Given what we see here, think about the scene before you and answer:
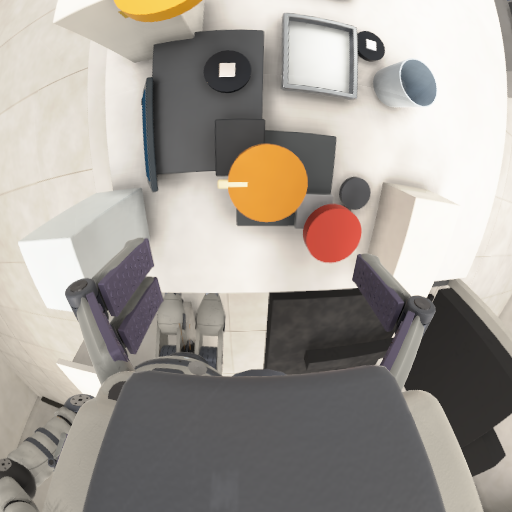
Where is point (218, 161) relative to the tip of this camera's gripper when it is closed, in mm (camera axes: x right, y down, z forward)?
(-38, -103, 86)

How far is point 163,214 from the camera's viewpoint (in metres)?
0.337

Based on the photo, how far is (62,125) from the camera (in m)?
0.838

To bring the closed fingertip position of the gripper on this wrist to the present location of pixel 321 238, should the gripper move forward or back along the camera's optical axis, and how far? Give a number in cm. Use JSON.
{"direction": "forward", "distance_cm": 16.2}

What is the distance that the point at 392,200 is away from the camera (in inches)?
12.03

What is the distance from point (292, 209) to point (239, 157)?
0.218 feet

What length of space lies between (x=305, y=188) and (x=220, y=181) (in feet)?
0.245

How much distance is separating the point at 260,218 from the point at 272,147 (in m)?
0.065

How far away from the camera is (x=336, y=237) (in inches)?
11.63

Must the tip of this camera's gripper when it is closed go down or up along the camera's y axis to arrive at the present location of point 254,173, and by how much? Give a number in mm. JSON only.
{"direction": "up", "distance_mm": 78}

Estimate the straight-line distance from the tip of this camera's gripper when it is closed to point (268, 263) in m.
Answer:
0.260

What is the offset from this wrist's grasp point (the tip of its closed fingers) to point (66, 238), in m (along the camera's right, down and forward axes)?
(-0.167, -0.023, 0.024)

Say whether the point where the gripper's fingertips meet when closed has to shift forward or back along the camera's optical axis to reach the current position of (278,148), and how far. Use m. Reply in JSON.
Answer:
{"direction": "forward", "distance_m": 0.045}

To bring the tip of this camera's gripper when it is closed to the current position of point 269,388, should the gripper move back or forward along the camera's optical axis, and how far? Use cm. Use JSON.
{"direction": "back", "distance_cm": 11.2}

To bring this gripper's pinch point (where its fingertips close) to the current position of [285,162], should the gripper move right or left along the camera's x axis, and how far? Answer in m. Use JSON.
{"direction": "right", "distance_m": 0.025}

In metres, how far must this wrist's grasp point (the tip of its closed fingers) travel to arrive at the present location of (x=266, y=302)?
1.414

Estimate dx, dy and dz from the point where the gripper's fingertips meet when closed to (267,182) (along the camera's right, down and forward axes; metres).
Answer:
(0.010, -0.071, 0.060)

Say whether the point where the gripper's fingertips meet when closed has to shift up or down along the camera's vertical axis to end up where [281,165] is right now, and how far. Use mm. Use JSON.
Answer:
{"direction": "up", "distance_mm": 84}

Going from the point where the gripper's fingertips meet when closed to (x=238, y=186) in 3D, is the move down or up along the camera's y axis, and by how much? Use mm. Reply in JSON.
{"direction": "up", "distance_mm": 67}

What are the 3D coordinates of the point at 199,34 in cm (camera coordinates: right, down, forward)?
(-6.4, -25.2, 17.2)
